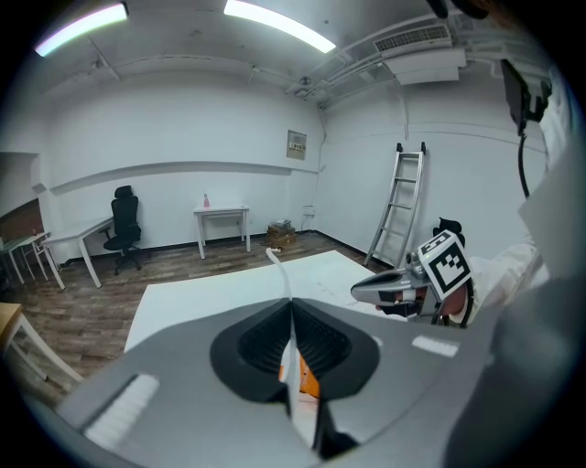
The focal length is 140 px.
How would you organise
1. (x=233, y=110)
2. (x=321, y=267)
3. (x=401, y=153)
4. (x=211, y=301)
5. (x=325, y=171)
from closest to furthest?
(x=211, y=301)
(x=321, y=267)
(x=401, y=153)
(x=233, y=110)
(x=325, y=171)

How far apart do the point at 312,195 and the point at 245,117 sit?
5.817ft

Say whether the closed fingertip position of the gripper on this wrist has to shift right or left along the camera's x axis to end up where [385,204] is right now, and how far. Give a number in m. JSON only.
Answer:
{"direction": "right", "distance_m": 1.183}

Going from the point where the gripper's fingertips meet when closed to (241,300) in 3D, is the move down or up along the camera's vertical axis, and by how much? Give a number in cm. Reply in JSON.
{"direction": "down", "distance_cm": 14.8}

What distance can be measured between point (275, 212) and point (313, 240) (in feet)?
2.872

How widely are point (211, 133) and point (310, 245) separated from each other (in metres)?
2.279

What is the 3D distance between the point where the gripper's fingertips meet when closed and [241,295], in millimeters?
351

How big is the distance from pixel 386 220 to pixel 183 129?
117.37 inches

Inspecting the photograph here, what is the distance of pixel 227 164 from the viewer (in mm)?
1804

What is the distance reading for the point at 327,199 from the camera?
247.8 centimetres

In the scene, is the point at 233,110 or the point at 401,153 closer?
the point at 401,153

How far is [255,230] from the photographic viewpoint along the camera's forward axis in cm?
240.2

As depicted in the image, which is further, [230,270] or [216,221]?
[216,221]

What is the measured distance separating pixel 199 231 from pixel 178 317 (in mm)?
1541

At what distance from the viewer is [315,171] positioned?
8.148ft

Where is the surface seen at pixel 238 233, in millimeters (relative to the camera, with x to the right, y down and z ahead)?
(-861, 11, 2261)

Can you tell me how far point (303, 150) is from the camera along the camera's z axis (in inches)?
87.65

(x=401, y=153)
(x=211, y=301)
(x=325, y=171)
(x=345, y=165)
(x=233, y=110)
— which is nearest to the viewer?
(x=211, y=301)

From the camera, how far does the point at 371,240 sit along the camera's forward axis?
74.29 inches

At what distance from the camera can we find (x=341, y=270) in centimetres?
54.3

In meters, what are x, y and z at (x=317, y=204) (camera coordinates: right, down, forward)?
(0.557, -0.575, 2.703)

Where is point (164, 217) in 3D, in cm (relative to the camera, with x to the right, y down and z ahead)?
(-179.3, -22.8, 158.0)

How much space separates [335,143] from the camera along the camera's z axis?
2.106m

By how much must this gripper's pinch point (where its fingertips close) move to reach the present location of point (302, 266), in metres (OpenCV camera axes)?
(0.047, 0.087, 0.453)

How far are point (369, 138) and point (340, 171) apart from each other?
2.294ft

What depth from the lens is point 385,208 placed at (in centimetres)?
150.0
